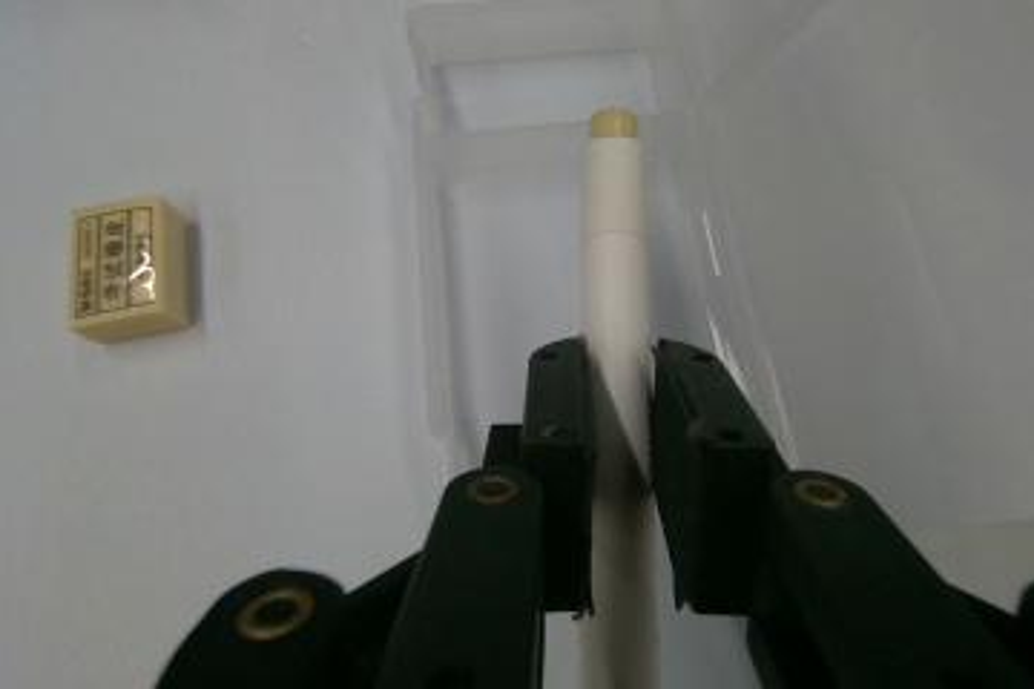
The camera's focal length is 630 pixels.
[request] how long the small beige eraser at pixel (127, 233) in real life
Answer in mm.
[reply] Roughly 34 mm
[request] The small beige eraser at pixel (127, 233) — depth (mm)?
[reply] Roughly 153 mm
